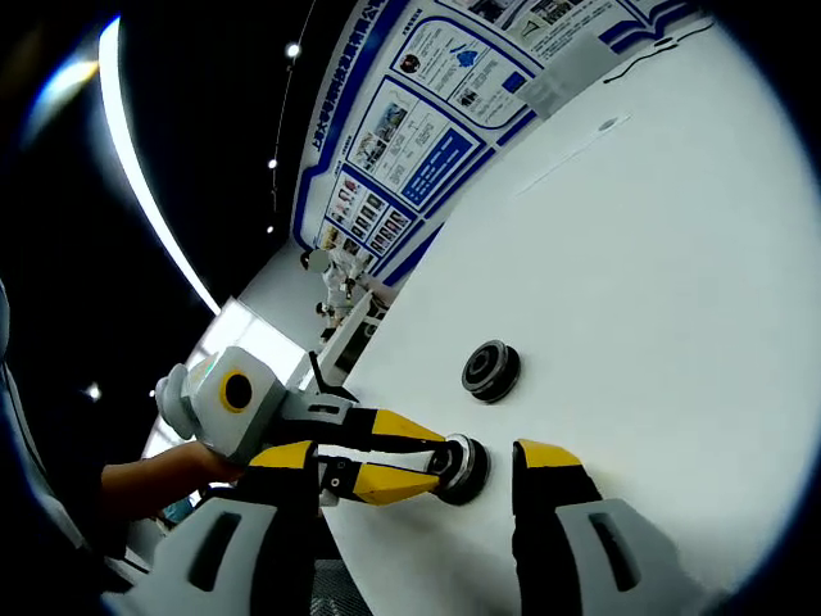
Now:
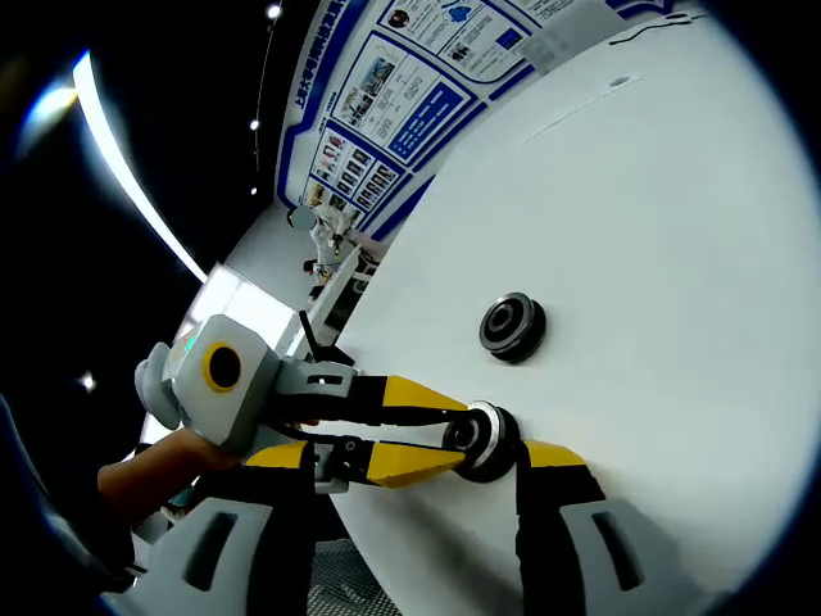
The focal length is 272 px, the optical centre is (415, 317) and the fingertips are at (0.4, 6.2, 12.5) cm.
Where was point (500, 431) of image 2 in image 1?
[470, 460]
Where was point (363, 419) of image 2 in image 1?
[355, 445]
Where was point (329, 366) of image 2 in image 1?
[329, 398]
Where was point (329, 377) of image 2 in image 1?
[328, 407]
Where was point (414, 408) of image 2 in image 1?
[399, 437]
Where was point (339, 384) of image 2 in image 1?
[336, 413]
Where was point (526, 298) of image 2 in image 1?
[502, 344]
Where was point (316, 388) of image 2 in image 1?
[315, 415]
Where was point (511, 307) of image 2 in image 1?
[488, 353]
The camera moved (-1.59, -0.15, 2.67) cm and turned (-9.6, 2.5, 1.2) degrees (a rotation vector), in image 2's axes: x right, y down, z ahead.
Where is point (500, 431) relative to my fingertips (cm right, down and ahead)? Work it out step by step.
In image 1: (470, 460)
Lens distortion: noticeable, but triangulation still works here
Without the rotation = (470, 460) rotated by (9.6, -2.5, -1.2) degrees = (457, 404)
Shift in x = 457 − 500 = -43 px
Pixels from centre = 457 − 415 = 42 px
Depth = (focal length × move right − pixels from centre × move ahead) ÷ shift = (272 × (-1.59) − 42 × 2.67) ÷ (-43) = (-432.48 − 112.14) ÷ (-43) = -544.62 ÷ (-43) = 12.7 cm
Right of the camera ≈ 4.4 cm
Down from the camera ≈ 5.9 cm
Offset = (right, down, depth) − fingertips = (4.4, 5.9, 12.7) − (0.4, 6.2, 12.5) = (4.0, -0.3, 0.2) cm
If I closed now, would that point be between the fingertips? maybe
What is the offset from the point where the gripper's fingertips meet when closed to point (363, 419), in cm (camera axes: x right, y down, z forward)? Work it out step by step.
In image 1: (355, 445)
Lens distortion: too large to triangulate
Depth ≈ 15.0 cm
Right of the camera ≈ -3.1 cm
Down from the camera ≈ 6.0 cm
Offset = (right, down, depth) − fingertips = (-3.1, 6.0, 15.0) − (0.4, 6.2, 12.5) = (-3.5, -0.2, 2.5) cm
If I closed now, would that point be between the fingertips? no
